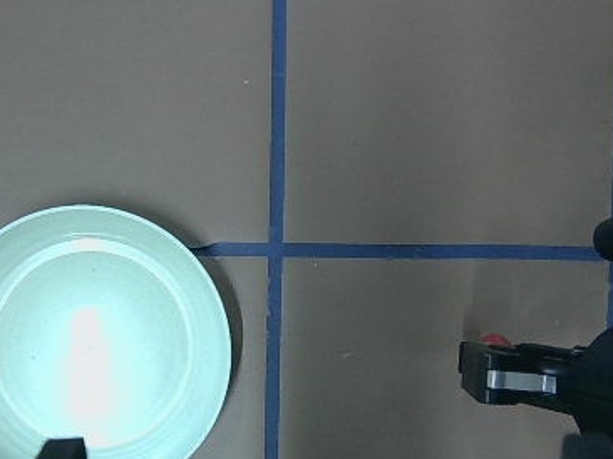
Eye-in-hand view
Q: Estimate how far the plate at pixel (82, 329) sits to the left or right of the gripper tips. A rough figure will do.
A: 145 mm to the left
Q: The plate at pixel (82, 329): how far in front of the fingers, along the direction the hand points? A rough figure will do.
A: 363 mm
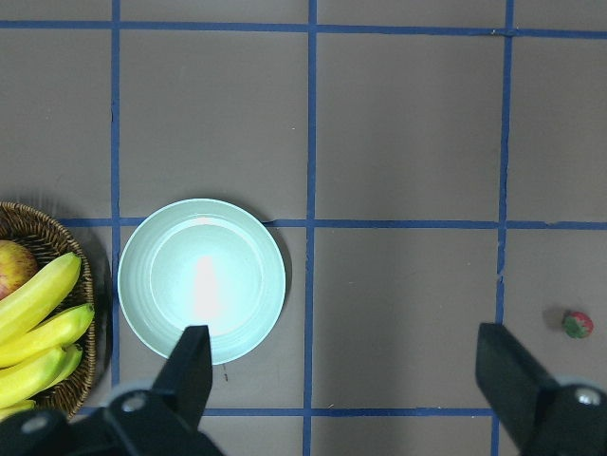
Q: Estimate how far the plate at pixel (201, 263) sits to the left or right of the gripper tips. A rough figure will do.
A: 152 mm to the left
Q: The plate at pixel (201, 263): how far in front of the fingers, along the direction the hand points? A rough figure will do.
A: 364 mm
